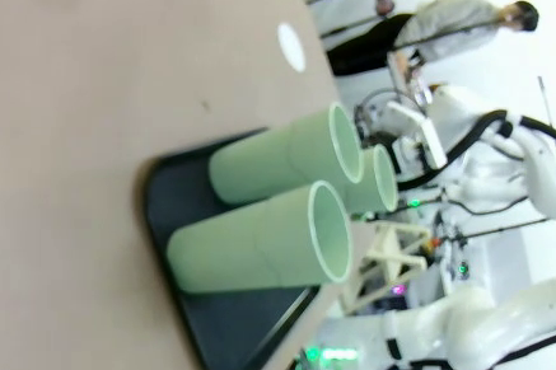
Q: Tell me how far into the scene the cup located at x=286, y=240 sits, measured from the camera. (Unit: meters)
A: 0.37 meters
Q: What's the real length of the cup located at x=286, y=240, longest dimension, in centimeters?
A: 17 centimeters
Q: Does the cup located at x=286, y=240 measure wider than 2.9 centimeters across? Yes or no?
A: Yes
